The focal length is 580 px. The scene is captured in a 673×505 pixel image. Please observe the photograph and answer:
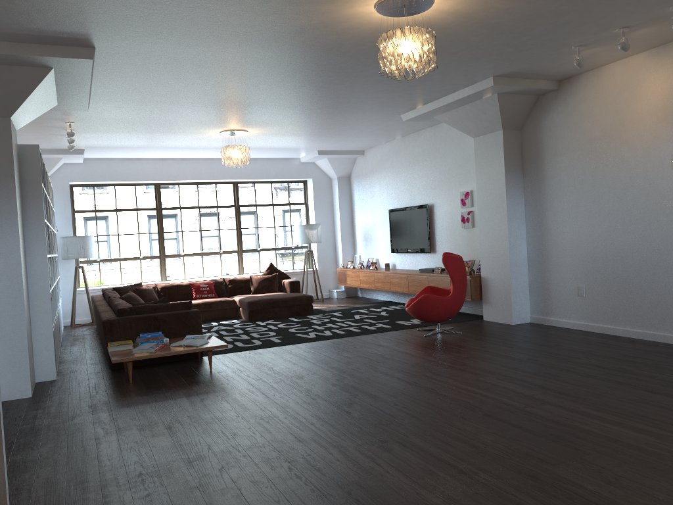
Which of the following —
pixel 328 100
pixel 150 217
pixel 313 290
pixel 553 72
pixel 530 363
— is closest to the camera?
pixel 530 363

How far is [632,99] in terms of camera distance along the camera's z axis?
614 centimetres

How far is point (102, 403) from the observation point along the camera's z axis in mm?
4949

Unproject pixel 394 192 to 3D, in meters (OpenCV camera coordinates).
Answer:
(1.07, -1.11, 10.76)

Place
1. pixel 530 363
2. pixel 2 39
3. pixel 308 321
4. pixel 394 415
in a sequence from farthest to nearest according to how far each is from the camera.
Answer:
pixel 308 321
pixel 530 363
pixel 2 39
pixel 394 415

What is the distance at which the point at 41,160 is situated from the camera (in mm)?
6331

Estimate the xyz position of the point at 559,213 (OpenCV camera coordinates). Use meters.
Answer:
(2.74, -0.48, 7.16)

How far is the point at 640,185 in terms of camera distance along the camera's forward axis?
6.12 metres

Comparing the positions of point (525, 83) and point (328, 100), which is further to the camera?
point (328, 100)

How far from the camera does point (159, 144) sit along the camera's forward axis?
960cm

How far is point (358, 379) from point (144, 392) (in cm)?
192

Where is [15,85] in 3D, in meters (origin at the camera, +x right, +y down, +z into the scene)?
(-2.79, -1.45, 5.06)

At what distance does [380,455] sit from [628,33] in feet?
14.7

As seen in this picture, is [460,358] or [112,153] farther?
[112,153]

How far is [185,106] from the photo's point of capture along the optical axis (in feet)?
23.3

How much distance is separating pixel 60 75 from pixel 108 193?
6.08 m

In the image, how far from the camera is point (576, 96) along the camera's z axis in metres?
6.81

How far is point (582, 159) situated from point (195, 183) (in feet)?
24.6

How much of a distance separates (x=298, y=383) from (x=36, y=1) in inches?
140

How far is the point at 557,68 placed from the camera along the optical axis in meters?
6.41

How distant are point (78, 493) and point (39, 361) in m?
3.25

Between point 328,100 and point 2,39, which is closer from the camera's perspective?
point 2,39

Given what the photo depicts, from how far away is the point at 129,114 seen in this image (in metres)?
7.34
